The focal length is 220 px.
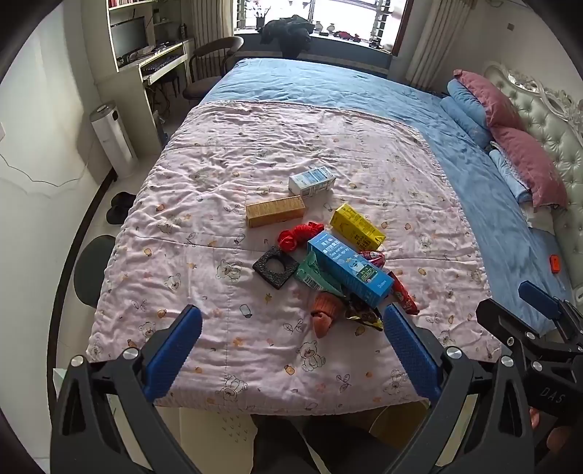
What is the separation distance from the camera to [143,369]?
6.3cm

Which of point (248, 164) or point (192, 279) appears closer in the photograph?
point (192, 279)

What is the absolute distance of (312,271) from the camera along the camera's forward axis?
15.99 inches

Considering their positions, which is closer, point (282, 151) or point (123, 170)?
point (282, 151)

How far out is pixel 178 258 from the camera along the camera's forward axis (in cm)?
43.0

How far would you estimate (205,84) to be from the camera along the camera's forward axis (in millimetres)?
1220

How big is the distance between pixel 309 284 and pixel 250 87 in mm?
1001

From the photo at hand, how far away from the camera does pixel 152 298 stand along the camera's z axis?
1.241 ft

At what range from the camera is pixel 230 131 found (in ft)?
2.211

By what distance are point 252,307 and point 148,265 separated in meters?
0.243

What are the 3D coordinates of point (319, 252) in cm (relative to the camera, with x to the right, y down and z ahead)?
(5.1, 1.6, 41.7)

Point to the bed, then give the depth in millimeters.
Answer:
(219, 182), 548 millimeters

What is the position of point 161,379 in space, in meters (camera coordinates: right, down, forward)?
(-0.054, 0.056, 0.069)

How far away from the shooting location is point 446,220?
1.833 feet

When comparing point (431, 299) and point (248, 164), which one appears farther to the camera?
point (248, 164)

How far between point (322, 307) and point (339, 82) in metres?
1.314

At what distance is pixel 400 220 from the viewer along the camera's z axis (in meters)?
0.542

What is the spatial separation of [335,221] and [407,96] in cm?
142.9
